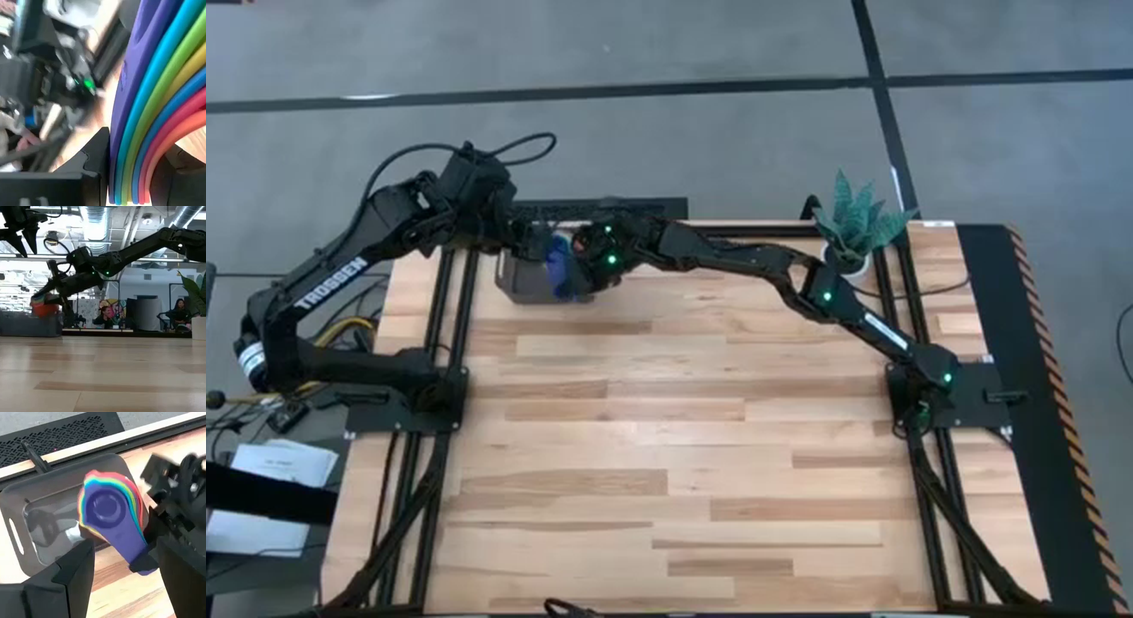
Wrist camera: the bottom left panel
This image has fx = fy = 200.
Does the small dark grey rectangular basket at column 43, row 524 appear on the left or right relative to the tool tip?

Left

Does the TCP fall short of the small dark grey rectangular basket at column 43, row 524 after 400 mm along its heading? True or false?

False

